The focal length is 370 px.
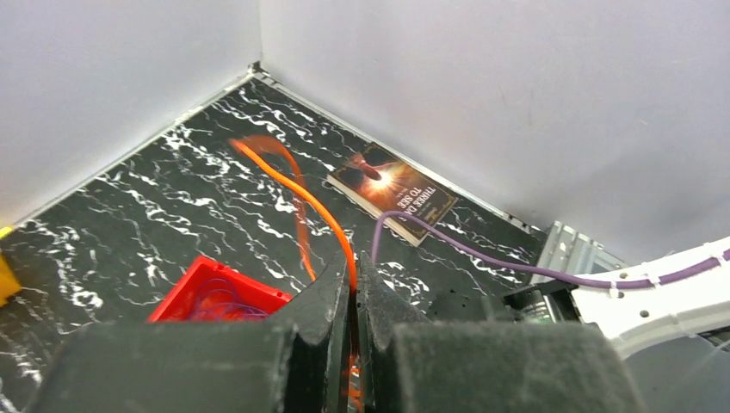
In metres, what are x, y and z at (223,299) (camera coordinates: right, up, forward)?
(-0.191, -0.128, 0.527)

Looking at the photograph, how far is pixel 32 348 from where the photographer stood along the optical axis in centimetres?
47.5

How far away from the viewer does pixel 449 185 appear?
743 millimetres

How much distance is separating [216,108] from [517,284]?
2.227 feet

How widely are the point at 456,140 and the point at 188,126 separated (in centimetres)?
52.8

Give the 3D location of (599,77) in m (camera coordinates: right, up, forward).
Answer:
(0.336, 0.185, 0.512)

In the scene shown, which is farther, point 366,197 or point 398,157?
point 398,157

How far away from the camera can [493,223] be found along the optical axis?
0.708m

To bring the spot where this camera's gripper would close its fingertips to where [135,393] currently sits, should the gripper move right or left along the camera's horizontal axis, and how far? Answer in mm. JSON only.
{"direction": "left", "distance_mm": 16}

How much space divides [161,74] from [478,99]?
1.877ft

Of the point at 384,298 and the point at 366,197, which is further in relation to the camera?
the point at 366,197

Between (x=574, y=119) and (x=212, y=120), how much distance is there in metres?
0.660

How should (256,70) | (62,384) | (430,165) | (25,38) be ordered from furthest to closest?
1. (256,70)
2. (430,165)
3. (25,38)
4. (62,384)

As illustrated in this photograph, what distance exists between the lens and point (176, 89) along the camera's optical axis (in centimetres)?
72.1

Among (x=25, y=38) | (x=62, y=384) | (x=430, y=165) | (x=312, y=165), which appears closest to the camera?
(x=62, y=384)

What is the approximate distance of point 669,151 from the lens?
0.524 meters

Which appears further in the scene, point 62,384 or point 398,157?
point 398,157

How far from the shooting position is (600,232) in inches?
26.41

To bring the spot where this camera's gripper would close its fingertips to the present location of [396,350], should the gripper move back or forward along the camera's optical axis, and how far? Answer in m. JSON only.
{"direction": "back", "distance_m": 0.116}

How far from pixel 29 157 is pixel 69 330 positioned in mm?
273

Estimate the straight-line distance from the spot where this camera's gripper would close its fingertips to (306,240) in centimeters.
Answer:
48.5

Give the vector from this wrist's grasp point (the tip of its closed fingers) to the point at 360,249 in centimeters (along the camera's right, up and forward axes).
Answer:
(0.6, -4.8, 48.3)

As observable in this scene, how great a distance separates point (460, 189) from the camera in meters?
0.743

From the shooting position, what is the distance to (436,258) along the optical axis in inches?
25.26

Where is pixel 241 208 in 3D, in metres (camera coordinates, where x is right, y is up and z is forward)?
(-0.202, 0.002, 0.645)

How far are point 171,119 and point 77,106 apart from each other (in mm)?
174

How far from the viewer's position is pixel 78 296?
52.0 cm
